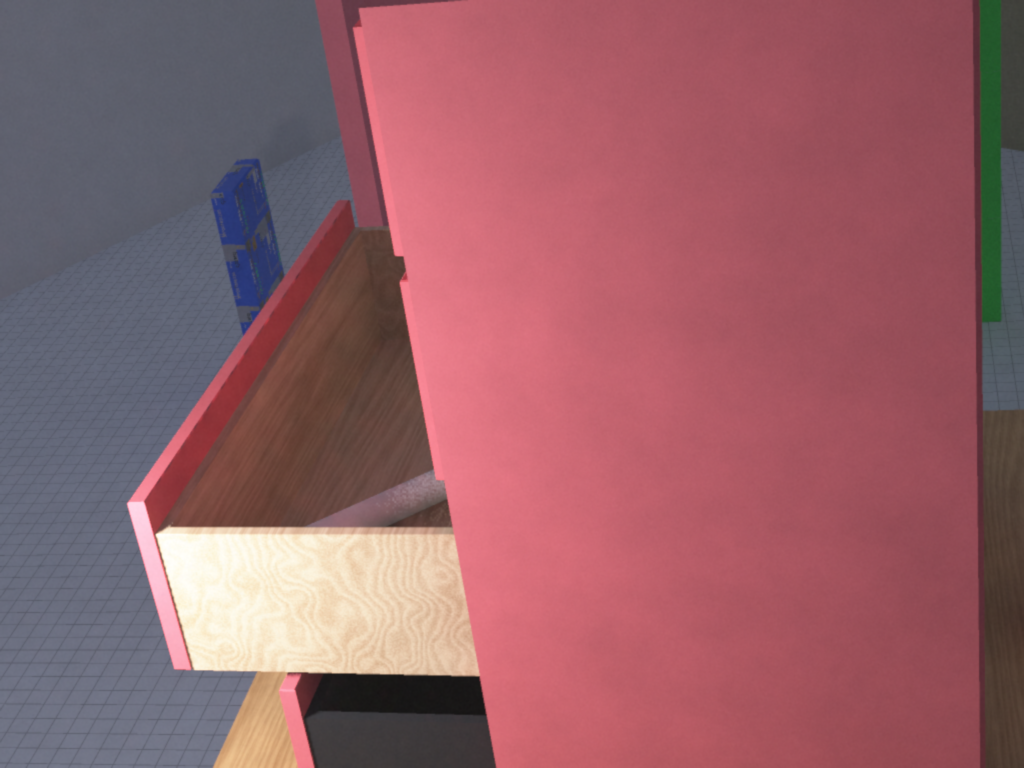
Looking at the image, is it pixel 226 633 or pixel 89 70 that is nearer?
pixel 226 633

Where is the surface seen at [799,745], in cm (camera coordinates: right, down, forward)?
(18.2, 22.9, 111.5)

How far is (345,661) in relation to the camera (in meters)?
1.183

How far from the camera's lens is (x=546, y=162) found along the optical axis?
3.113 feet

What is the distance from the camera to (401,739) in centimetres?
120.9

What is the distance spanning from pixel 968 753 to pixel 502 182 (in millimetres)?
465

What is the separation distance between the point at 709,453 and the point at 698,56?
24.0 cm

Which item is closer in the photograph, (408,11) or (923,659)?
(408,11)

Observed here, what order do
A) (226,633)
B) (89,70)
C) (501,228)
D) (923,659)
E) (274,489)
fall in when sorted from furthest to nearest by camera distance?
(89,70)
(274,489)
(226,633)
(923,659)
(501,228)

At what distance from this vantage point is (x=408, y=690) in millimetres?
1406

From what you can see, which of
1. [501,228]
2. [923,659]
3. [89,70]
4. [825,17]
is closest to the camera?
[825,17]

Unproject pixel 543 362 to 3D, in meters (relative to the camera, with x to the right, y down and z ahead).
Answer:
(0.018, -0.012, 1.012)

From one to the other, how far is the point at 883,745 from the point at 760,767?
0.081m

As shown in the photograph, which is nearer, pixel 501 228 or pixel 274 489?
pixel 501 228

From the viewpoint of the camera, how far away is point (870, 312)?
95.5 cm

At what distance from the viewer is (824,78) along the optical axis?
89.5 cm

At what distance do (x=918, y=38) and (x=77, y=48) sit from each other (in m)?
3.945

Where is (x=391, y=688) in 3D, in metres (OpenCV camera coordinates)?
(-0.095, 0.240, 1.385)

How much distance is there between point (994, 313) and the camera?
3.707 m

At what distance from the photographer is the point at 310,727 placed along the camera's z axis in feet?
4.003

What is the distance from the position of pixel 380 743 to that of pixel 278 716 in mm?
233

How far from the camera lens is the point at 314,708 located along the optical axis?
1225 mm

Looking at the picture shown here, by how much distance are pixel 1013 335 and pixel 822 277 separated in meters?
2.848
